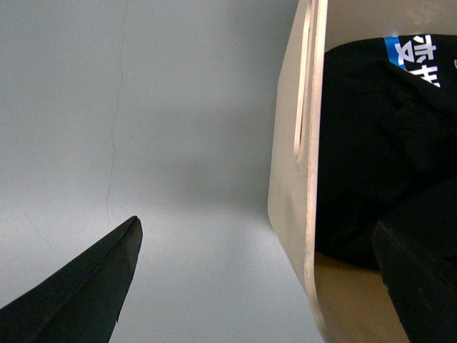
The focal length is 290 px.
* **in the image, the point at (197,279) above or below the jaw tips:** below
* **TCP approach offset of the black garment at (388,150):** 17.5 cm
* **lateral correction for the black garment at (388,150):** right
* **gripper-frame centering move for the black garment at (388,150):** right 14.8 cm, down 5.1 cm
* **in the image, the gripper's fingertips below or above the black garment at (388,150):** below
